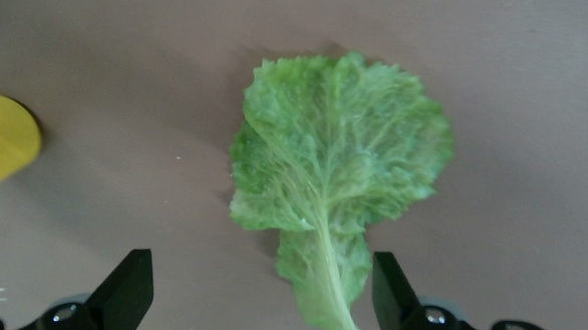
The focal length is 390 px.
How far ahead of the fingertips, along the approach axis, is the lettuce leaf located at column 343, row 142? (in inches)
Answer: Roughly 1.6 inches.
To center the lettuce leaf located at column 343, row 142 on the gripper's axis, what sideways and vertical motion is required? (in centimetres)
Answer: 3.8 centimetres right; 4.4 centimetres up.
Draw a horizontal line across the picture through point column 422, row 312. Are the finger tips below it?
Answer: No.
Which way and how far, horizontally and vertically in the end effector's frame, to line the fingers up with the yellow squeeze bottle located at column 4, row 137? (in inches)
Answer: 5.5 inches left; 1.8 inches up.
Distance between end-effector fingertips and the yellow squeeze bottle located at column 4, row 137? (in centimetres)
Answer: Roughly 15.2 centimetres.
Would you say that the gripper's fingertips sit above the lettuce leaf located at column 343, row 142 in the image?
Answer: No.
